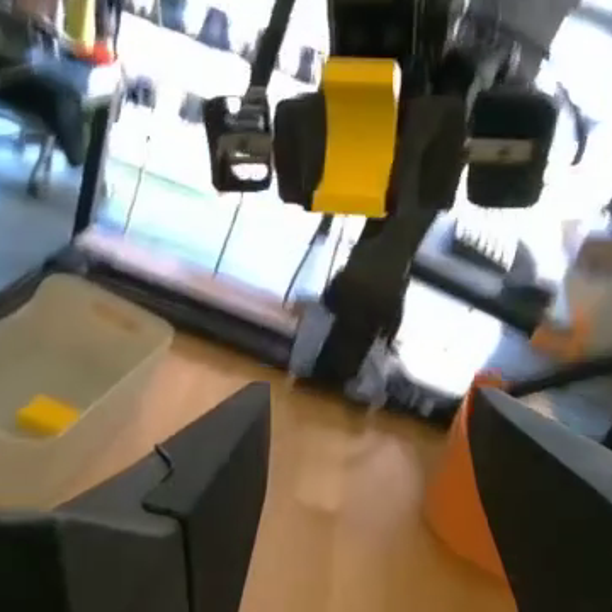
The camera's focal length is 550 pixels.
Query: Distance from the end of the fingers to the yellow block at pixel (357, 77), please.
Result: roughly 175 millimetres
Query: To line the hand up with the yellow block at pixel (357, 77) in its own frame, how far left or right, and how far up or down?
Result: right: 7 millimetres, up: 70 millimetres
